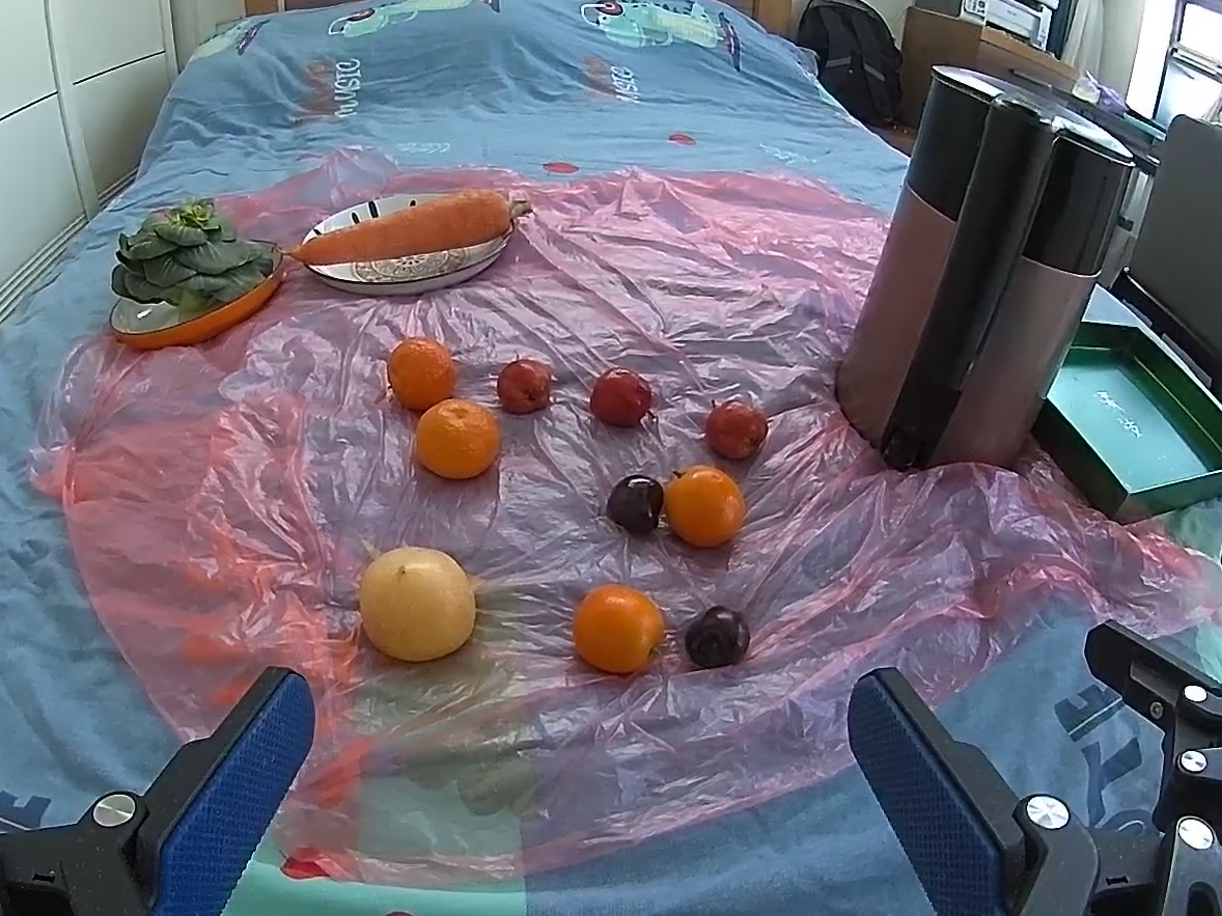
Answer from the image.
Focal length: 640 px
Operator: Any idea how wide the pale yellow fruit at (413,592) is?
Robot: 5.0 cm
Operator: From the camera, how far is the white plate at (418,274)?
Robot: 49.6 cm
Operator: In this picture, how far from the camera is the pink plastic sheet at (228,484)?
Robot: 30.8 cm
